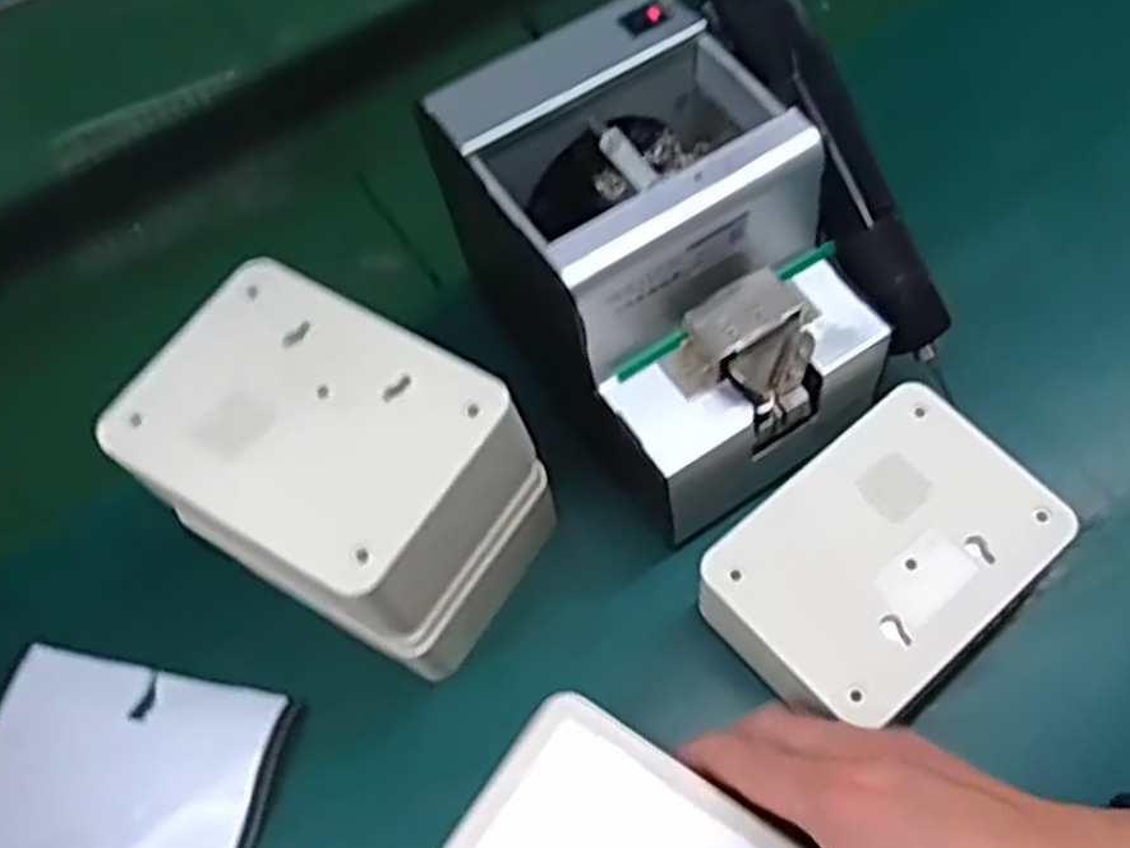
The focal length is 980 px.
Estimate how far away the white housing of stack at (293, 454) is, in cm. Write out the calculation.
Edge pixels: (184, 323), (474, 563)
True size: about 15.6 cm
Apparent size = sqrt((474 - 184)^2 + (563 - 323)^2) = 376 px
Distance = focal length * true size / apparent size = 980 * 15.6 / 376 = 40.7 cm
